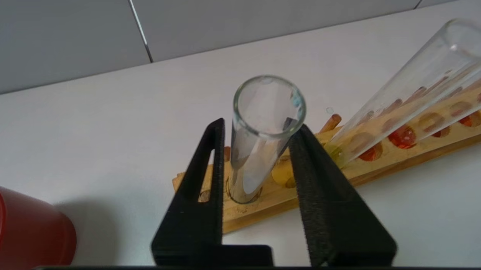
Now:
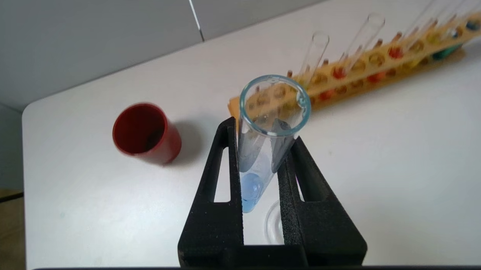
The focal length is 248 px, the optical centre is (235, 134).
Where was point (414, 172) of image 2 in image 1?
out of view
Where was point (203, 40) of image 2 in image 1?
[150, 60]
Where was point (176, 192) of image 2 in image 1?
out of view
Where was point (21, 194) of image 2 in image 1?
out of view
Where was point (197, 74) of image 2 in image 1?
[130, 112]
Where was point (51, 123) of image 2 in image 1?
out of view
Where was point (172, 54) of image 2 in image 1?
[93, 76]
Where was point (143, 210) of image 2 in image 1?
out of view
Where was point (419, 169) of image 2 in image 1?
out of view
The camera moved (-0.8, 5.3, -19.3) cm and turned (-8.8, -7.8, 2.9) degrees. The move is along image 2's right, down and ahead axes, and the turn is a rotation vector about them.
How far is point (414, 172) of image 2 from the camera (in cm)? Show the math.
Match in image 1: out of view, so can't triangulate
Depth by eye ≈ 38.1 cm
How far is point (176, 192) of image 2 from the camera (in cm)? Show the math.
Match in image 1: out of view, so can't triangulate
Depth by eye ≈ 40.9 cm
